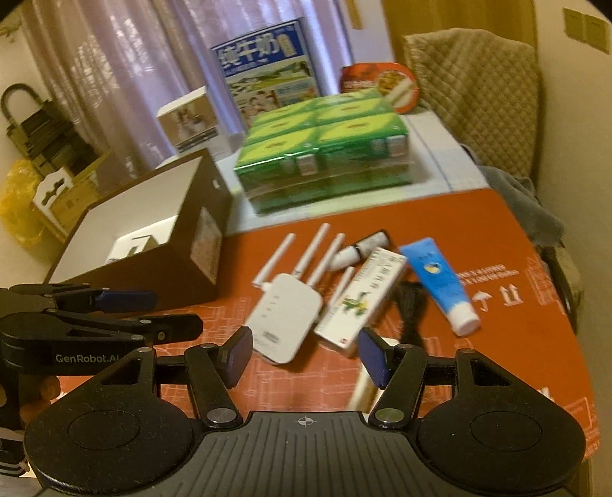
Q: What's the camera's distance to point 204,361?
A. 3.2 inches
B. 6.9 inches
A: A
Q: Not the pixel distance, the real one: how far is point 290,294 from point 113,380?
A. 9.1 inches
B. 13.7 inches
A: A
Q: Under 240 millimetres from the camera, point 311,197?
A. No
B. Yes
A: A
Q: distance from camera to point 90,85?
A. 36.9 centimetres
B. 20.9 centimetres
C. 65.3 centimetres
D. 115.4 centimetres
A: D
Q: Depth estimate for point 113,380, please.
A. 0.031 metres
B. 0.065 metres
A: B
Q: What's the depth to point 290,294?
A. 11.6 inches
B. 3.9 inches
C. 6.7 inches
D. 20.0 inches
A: A
